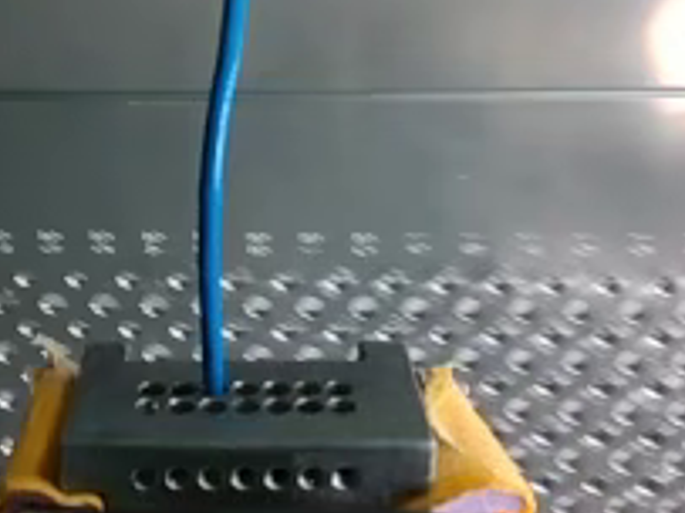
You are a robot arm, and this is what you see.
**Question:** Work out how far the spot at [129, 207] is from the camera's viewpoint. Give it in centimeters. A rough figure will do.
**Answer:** around 38 cm

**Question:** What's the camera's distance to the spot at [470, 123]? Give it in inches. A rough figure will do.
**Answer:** around 15 in

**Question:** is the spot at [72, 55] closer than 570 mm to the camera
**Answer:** yep

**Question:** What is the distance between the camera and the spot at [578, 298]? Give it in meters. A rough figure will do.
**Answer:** around 0.39 m

